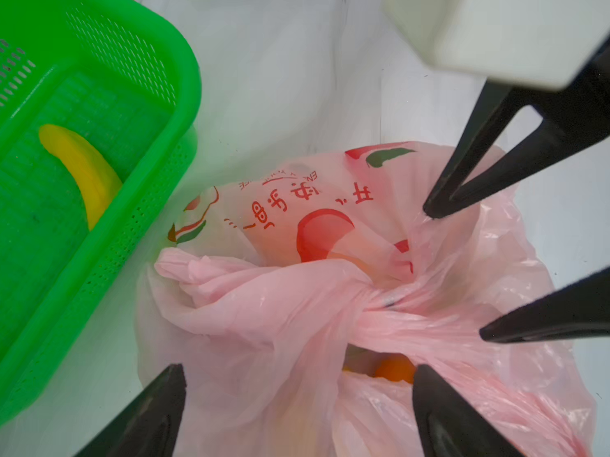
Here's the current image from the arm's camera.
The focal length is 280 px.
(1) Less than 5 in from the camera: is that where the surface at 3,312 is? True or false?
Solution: false
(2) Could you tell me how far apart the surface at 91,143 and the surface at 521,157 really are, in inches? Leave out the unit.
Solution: 14.6
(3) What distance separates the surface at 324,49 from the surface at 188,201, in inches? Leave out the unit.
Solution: 8.6
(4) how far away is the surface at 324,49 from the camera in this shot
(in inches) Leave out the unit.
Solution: 12.2
